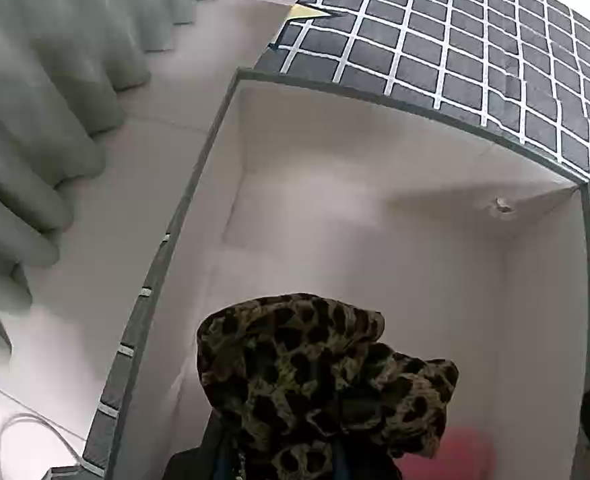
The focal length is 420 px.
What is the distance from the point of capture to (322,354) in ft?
0.315

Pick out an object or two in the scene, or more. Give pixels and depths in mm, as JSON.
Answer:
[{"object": "leopard bow", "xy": [323, 388], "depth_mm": 93}, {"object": "open box", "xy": [545, 287], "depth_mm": 215}]

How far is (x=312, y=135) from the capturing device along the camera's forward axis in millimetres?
236

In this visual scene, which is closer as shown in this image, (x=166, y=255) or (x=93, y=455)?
(x=166, y=255)

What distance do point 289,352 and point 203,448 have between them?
0.104ft

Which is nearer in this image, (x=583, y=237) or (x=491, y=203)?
(x=583, y=237)

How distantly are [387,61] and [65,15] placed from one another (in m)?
0.634

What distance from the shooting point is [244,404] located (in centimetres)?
9.2

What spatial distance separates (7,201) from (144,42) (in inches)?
22.40

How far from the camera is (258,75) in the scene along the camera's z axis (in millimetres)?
199

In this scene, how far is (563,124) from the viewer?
33.7 cm

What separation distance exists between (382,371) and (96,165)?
934 millimetres

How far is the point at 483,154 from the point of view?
0.690 feet

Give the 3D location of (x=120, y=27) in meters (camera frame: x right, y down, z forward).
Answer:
(-0.385, -0.507, 0.803)

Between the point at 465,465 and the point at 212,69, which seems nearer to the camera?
the point at 465,465

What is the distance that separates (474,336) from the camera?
9.85 inches

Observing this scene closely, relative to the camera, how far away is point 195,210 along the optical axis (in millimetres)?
180

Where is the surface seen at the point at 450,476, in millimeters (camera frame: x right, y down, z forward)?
(94, 133, 200)
